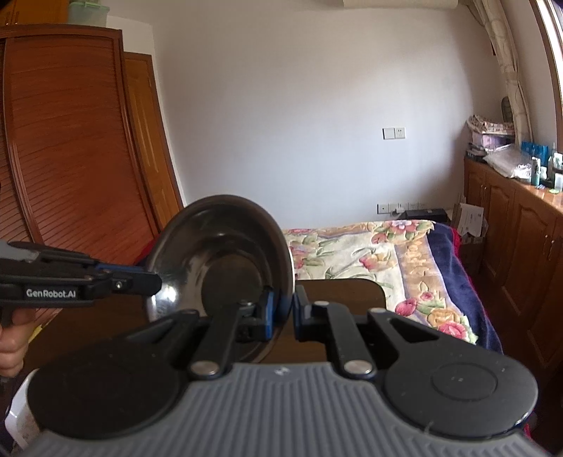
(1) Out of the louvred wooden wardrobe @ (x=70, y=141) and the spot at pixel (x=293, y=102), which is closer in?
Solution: louvred wooden wardrobe @ (x=70, y=141)
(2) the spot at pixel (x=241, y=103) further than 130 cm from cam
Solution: Yes.
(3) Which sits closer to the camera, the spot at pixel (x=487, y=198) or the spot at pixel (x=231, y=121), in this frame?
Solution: spot at pixel (x=487, y=198)
